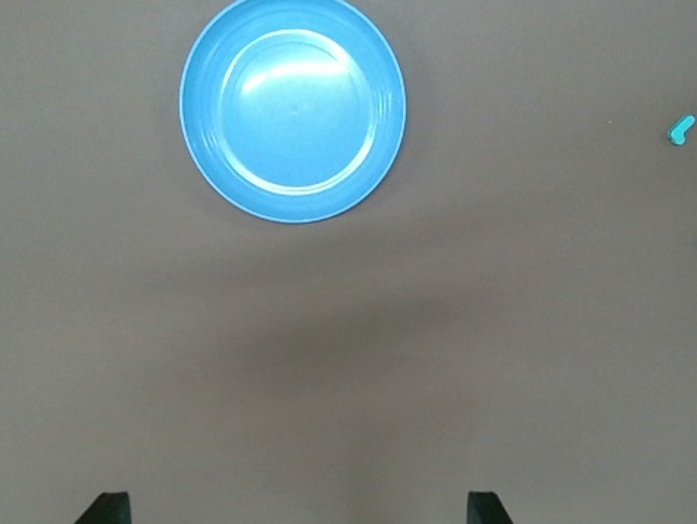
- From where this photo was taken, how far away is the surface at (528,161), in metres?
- 0.548m
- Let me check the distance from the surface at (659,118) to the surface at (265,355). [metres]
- 0.444m
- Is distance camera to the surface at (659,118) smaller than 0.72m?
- yes
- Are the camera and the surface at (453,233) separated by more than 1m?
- no
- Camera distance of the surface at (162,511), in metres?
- 0.625m
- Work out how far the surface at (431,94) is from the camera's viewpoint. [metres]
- 0.530m
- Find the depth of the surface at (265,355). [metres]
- 0.583m
